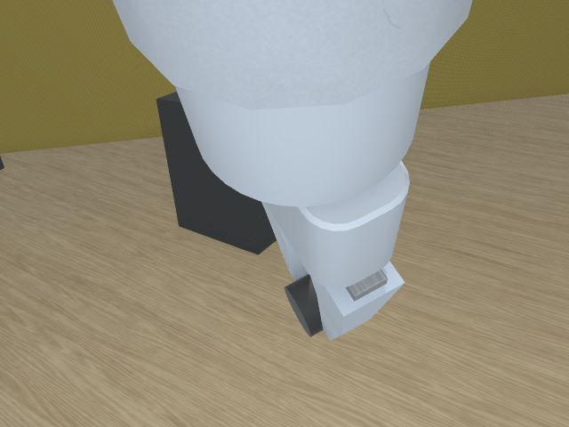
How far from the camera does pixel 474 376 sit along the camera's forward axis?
1487 mm

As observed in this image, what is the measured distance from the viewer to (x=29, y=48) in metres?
2.993

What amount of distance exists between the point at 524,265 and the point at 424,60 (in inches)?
81.39

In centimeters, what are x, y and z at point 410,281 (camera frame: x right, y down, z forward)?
(47.5, 25.7, 189.5)

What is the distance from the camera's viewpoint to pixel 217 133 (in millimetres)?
125

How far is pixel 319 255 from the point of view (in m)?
0.160

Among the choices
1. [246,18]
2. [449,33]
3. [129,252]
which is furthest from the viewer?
[129,252]

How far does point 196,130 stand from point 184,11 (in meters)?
0.053

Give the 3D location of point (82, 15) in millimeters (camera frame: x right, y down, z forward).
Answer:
(-1190, -1164, 2955)

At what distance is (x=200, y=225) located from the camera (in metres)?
2.233

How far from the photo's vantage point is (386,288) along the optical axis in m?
0.187

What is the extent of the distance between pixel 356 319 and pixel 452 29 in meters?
0.136

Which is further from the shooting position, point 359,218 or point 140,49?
point 359,218

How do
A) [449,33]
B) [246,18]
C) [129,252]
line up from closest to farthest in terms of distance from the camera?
1. [246,18]
2. [449,33]
3. [129,252]

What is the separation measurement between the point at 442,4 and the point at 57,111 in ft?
11.447

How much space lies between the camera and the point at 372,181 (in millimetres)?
141

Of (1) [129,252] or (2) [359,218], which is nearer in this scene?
(2) [359,218]

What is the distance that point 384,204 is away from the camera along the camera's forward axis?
0.144 metres

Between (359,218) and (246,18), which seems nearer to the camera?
(246,18)

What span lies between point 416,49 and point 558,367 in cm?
168.8

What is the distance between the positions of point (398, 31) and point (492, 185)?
2.657m

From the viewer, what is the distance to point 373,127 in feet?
0.391

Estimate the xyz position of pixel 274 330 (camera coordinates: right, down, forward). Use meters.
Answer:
(-0.035, 0.396, 1.701)
